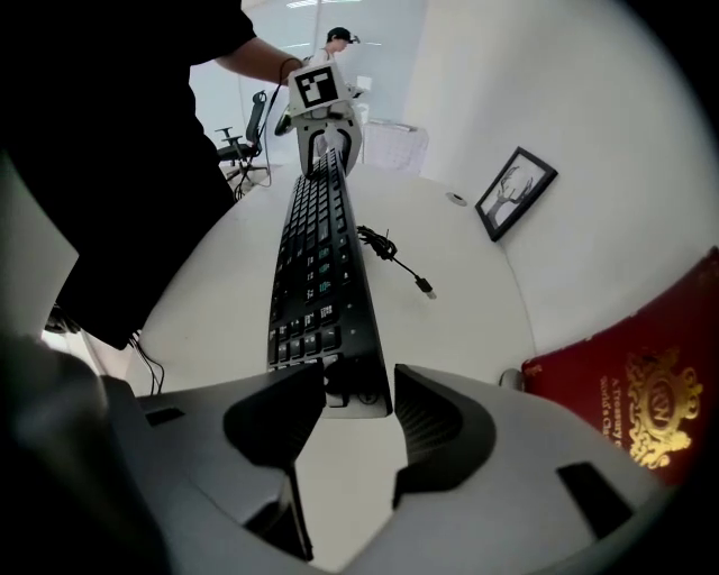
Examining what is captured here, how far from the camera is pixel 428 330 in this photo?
19.4 cm

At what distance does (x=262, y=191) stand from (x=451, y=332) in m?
0.451

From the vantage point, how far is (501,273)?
0.888 ft

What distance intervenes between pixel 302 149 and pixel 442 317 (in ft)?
1.141

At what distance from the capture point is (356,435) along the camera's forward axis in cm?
12.8

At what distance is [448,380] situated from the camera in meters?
0.062

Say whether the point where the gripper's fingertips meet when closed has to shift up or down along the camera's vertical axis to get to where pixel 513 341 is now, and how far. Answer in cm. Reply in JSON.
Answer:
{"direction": "down", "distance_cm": 3.3}

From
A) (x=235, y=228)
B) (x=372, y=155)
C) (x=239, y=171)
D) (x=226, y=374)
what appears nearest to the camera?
(x=226, y=374)

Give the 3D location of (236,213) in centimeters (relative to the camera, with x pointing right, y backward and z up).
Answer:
(-24.2, -27.4, 13.8)

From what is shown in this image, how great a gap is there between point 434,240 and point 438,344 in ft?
0.614

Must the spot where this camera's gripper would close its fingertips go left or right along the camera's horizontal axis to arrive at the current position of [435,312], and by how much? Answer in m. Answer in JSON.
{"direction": "right", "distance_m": 0.105}

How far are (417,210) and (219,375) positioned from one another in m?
0.427

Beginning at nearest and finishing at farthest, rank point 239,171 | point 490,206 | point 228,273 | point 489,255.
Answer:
point 228,273
point 489,255
point 490,206
point 239,171

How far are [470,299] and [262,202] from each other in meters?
0.417

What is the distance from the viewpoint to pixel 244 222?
10.30 inches

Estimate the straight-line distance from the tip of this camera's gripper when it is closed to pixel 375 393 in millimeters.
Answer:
25

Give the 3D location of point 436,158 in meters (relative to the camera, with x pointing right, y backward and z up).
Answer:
(0.509, -0.926, 0.840)

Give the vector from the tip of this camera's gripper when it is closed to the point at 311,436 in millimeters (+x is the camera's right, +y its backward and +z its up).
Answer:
(-38, -17, -89)

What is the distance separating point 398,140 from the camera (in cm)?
129.1

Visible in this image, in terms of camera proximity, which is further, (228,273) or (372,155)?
(372,155)

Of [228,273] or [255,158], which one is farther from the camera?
[255,158]

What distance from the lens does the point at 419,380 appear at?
0.068m

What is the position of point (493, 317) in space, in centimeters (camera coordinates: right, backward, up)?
(20.1, -21.5, -5.0)

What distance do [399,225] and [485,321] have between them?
0.216 m

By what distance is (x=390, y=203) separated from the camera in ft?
1.114

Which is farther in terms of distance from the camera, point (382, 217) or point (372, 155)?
point (372, 155)

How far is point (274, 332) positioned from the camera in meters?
0.132
